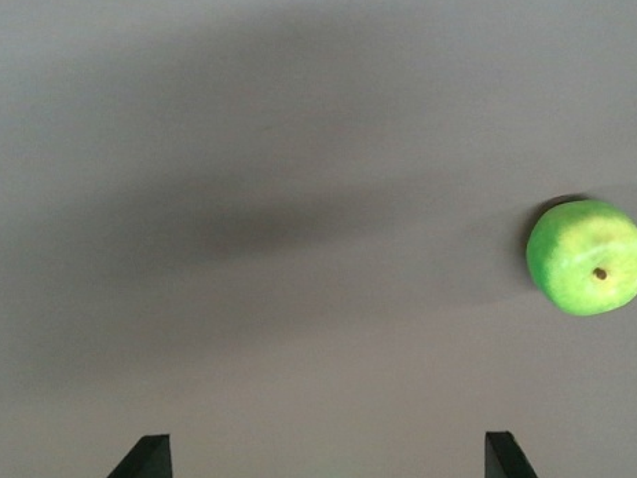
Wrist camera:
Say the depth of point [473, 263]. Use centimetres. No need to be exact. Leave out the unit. 42
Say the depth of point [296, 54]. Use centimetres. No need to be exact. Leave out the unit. 35
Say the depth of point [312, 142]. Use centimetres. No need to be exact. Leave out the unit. 38
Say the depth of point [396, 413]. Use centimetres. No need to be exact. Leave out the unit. 49
